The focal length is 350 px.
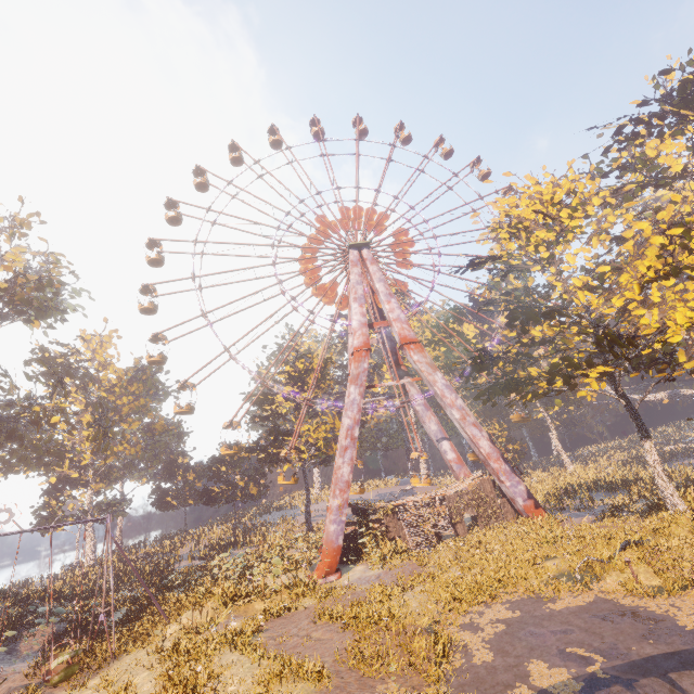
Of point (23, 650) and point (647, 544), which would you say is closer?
point (647, 544)

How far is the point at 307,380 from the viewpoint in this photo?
135ft

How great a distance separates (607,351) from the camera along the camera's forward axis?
14867mm

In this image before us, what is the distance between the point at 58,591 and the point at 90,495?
21.8 metres

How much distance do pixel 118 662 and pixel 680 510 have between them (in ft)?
87.5

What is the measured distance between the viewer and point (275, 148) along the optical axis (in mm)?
43344

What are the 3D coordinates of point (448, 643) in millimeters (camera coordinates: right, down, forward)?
(3435, 10049, 11758)

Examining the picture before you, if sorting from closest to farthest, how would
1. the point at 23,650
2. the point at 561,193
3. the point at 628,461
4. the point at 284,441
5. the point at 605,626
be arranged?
the point at 605,626 → the point at 561,193 → the point at 23,650 → the point at 284,441 → the point at 628,461

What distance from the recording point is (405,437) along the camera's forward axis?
209 ft

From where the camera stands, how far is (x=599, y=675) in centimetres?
883

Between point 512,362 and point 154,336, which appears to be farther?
point 154,336

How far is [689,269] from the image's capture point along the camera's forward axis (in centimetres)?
1519

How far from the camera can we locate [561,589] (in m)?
14.2

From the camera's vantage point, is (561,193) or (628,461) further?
(628,461)

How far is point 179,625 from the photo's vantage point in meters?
17.5

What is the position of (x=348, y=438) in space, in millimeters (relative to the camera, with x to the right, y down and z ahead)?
(120, 6779, 25672)

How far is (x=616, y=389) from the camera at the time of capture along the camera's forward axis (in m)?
18.6

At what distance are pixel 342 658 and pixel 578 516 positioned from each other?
20.9 metres

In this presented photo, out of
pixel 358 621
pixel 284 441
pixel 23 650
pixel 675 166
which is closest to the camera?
pixel 358 621

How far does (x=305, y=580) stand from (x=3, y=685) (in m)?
13.5

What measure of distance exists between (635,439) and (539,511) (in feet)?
239

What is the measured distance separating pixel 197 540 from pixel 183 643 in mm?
35012

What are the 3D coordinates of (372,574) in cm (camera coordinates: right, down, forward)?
(151, 1350, 2062)
